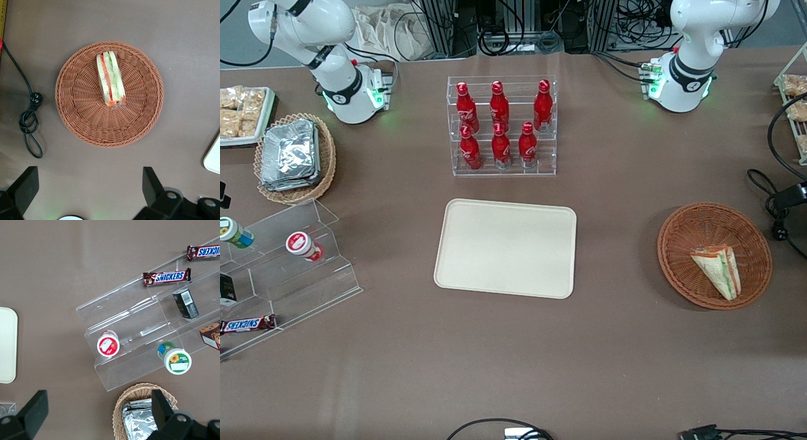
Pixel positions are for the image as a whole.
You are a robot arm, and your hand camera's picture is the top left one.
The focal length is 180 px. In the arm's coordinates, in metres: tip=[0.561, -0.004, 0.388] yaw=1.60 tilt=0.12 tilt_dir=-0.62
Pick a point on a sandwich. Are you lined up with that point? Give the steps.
Sandwich: pixel (111, 79)
Spot straight below the gripper: (107, 105)
Gap right in the picture ≈ 0.009 m
Gap up in the picture ≈ 0.061 m
Picture right, in the arm's axes = (cos(yaw), sin(yaw)) = (cos(1.60), sin(1.60)) = (-0.029, 1.000)
Picture up, in the arm's axes = (-sin(yaw), cos(yaw)) = (-1.000, -0.029)
Move = gap right × picture right + gap up × picture up = 0.009 × (-0.029, 1.000) + 0.061 × (-1.000, -0.029) = (-0.061, 0.007) m
Target = tip + move = (0.561, -0.004) + (-0.061, 0.007) = (0.500, 0.003) m
Distance to move = √((-0.061)² + 0.007²) = 0.061 m
Lined up (within 0.02 m)? 0.061 ≥ 0.02, so no
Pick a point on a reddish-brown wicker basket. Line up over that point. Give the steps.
Reddish-brown wicker basket: pixel (81, 119)
Spot straight below the gripper: (107, 105)
Gap right in the picture ≈ -0.086 m
Gap up in the picture ≈ -0.066 m
Picture right, in the arm's axes = (cos(yaw), sin(yaw)) = (cos(1.60), sin(1.60)) = (-0.029, 1.000)
Picture up, in the arm's axes = (-sin(yaw), cos(yaw)) = (-1.000, -0.029)
Move = gap right × picture right + gap up × picture up = -0.086 × (-0.029, 1.000) + (-0.066) × (-1.000, -0.029) = (0.068, -0.084) m
Target = tip + move = (0.561, -0.004) + (0.068, -0.084) = (0.629, -0.088) m
Distance to move = √(0.068² + (-0.084)²) = 0.108 m
Lined up before moving (within 0.02 m)? 0.108 ≥ 0.02, so no
